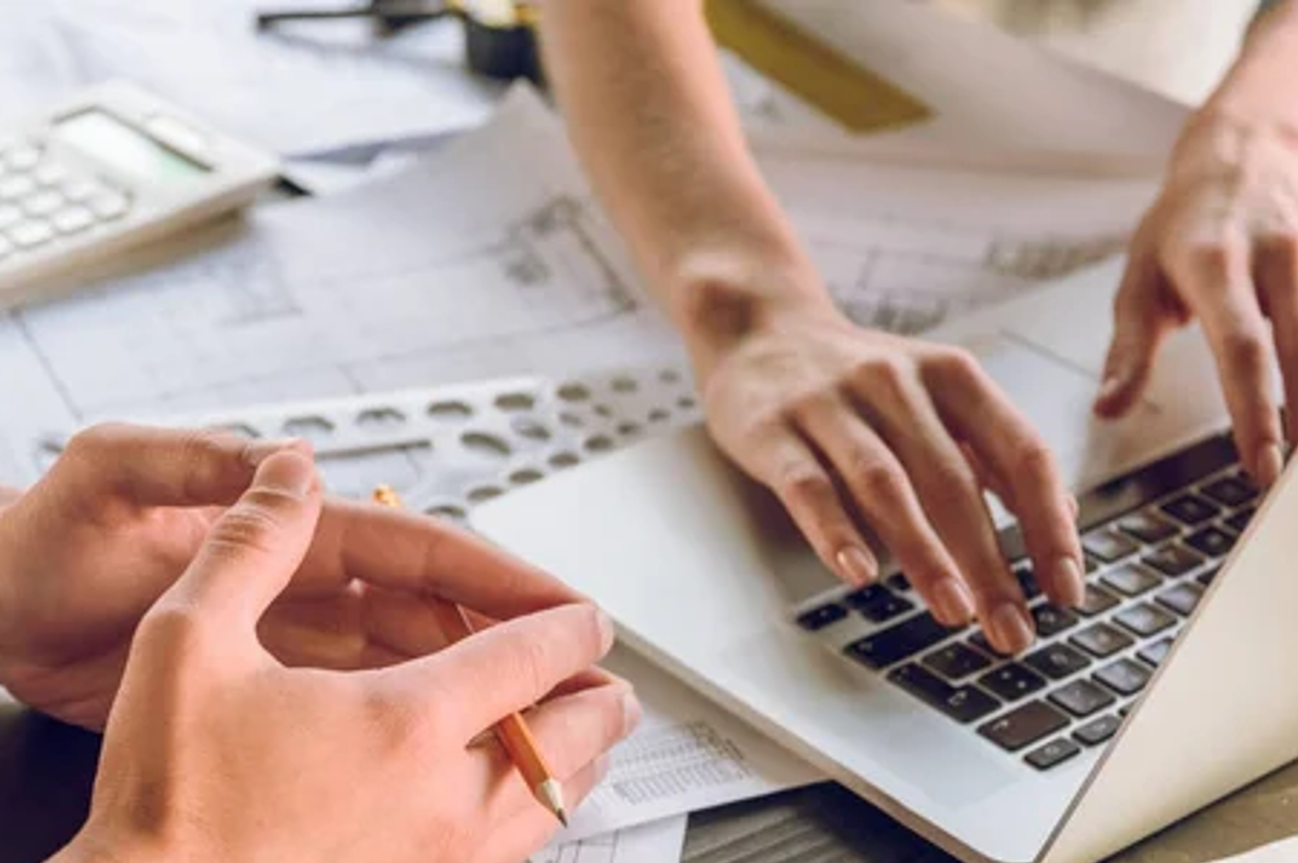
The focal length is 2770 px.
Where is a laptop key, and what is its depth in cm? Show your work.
Pixel: (945, 694)
Edges: (890, 674), (994, 711)
Apparent size = sqrt((994 - 890)**2 + (711 - 674)**2) = 110 px
Actual size ~ 3.6 cm
Distance from the camera = focal length * actual size / apparent size = 2770 * 3.6 / 110 = 90.7 cm
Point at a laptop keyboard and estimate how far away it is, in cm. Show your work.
Pixel: (1069, 642)
Edges: (902, 688), (1253, 510)
Apparent size = sqrt((1253 - 902)**2 + (688 - 510)**2) = 394 px
Actual size ~ 13.2 cm
Distance from the camera = focal length * actual size / apparent size = 2770 * 13.2 / 394 = 92.8 cm
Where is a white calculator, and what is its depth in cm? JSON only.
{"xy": [12, 205], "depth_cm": 118.1}
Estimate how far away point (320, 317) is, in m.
1.150
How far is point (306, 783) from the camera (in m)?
0.779
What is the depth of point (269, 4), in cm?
142.4
